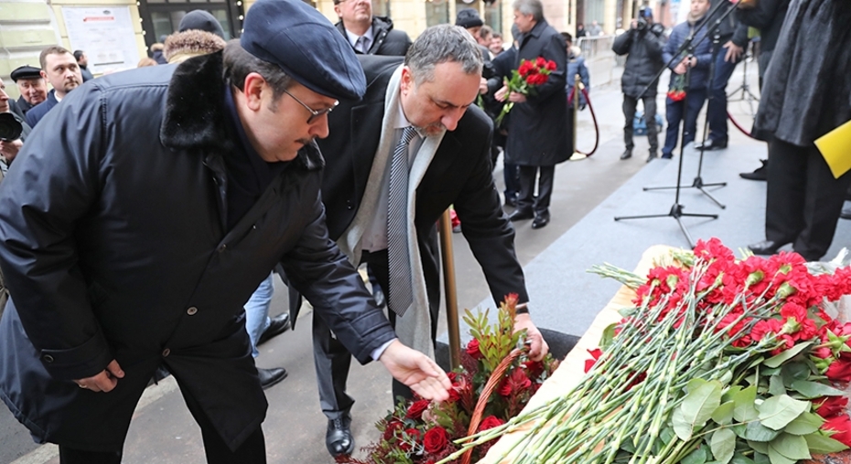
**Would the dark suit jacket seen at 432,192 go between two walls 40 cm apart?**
Nope

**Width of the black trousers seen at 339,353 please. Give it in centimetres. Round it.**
~46 cm

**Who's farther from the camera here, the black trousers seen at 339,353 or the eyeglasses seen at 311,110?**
The black trousers

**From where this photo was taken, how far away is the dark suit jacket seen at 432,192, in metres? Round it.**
~2.63 m

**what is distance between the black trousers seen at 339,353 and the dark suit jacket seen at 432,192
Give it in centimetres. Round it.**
~76 cm

